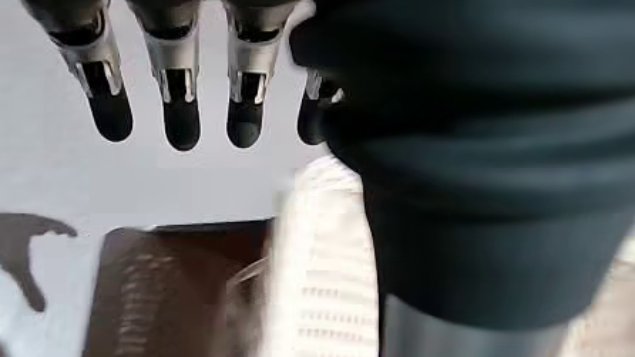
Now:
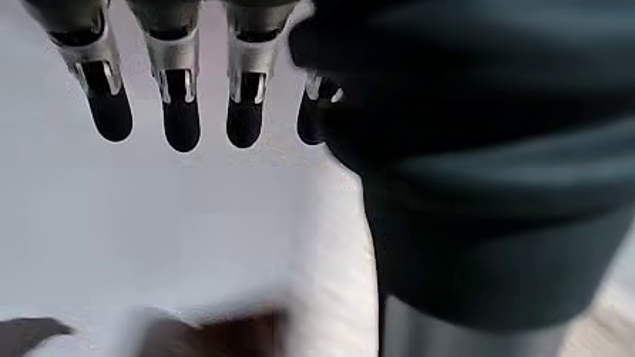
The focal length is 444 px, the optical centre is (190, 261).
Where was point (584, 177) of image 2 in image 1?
on the gripper
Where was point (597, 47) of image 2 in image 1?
on the gripper
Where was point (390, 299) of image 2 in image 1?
on the gripper
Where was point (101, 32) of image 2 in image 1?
on the gripper
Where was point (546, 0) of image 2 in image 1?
on the gripper
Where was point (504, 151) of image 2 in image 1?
on the gripper
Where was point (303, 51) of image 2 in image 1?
on the gripper
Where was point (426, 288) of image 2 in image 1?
on the gripper
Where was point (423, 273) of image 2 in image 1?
on the gripper
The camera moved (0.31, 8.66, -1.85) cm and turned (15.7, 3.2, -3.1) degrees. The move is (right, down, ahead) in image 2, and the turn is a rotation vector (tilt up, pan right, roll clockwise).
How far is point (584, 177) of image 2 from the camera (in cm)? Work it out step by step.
Match in image 1: it moves with the camera, so can't triangulate
Depth by eye: about 5.2 cm
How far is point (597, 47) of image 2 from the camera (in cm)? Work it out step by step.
Match in image 1: it moves with the camera, so can't triangulate
Depth by eye: about 4.5 cm
